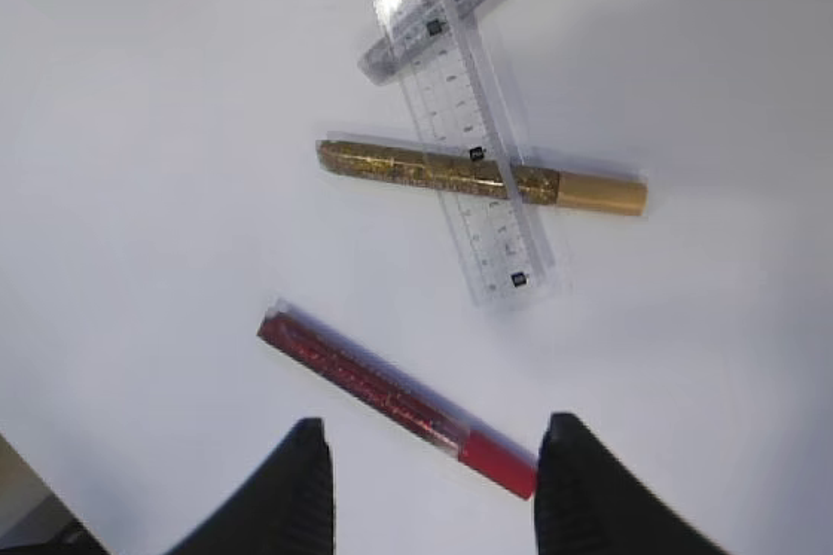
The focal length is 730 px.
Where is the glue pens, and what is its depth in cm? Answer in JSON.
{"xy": [479, 177], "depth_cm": 28.3}
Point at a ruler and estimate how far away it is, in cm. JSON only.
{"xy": [464, 119], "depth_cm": 29.2}
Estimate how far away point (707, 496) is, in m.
0.284
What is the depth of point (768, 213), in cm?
27.3
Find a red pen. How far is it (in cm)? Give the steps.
Position in the image: (397, 398)
Edges: (390, 418), (415, 379)
Size in pixels = sqrt((415 - 390)^2 + (418 - 379)^2) = 46 px
True size ≈ 2.0 cm
Distance = focal length * true size / size in pixels = 730 * 2.0 / 46 = 31.7 cm
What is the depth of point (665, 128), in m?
0.278
